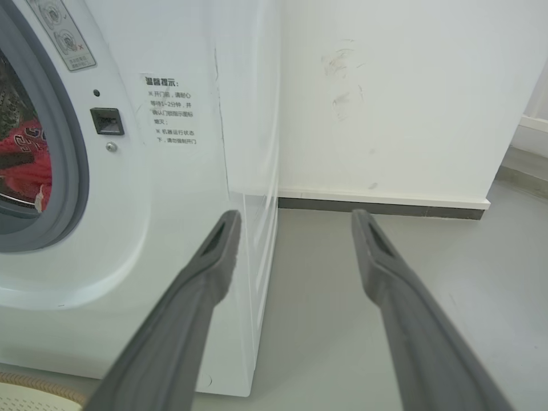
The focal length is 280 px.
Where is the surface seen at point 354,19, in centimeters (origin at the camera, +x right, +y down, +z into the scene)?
(19.0, -44.0, 64.3)

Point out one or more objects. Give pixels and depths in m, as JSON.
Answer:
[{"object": "white wall", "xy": [385, 85], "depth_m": 0.716}]

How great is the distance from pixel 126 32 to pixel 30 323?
436mm

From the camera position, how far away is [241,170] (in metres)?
0.285

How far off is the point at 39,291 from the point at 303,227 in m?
0.652

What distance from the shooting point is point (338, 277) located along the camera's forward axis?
72.0cm

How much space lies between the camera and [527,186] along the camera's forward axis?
43.11 inches

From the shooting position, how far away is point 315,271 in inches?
29.08

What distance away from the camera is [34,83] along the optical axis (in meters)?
0.223

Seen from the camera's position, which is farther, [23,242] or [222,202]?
[23,242]

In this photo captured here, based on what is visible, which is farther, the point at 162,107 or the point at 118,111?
the point at 118,111

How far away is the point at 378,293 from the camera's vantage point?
0.084 meters

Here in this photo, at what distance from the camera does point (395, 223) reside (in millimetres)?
899

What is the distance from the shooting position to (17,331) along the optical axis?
1.400 ft

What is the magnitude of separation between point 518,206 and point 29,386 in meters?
1.389

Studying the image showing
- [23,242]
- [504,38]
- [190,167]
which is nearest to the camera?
[190,167]

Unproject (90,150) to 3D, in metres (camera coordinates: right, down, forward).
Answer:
(-0.162, -0.048, 0.256)

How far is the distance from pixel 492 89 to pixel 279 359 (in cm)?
83.1
